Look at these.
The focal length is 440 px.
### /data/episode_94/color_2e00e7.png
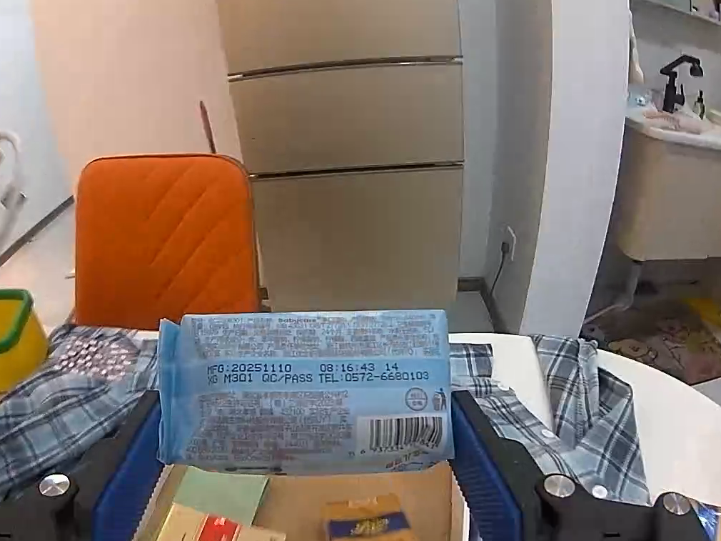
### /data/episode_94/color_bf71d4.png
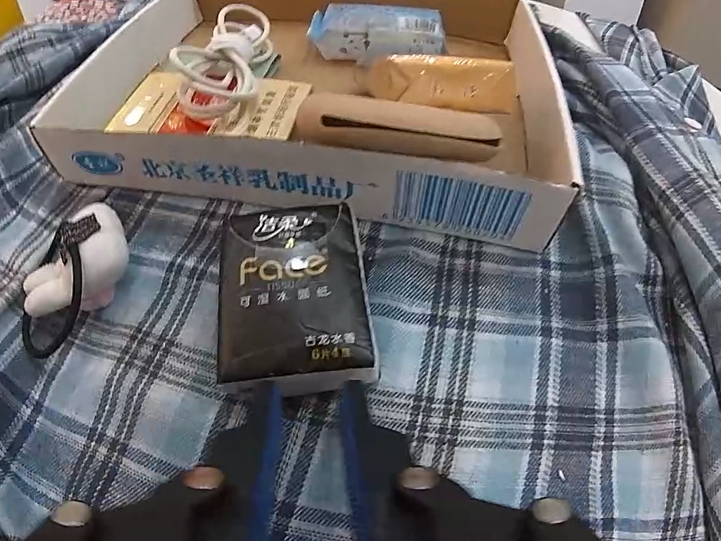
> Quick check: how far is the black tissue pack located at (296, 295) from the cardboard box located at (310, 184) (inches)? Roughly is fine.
Approximately 2in.
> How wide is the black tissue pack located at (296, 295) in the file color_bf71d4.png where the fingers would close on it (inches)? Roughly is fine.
Approximately 2in.
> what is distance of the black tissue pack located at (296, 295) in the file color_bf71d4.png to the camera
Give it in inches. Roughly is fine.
Approximately 5in.
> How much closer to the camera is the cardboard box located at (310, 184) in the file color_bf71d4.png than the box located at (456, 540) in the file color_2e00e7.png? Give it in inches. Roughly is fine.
3in.
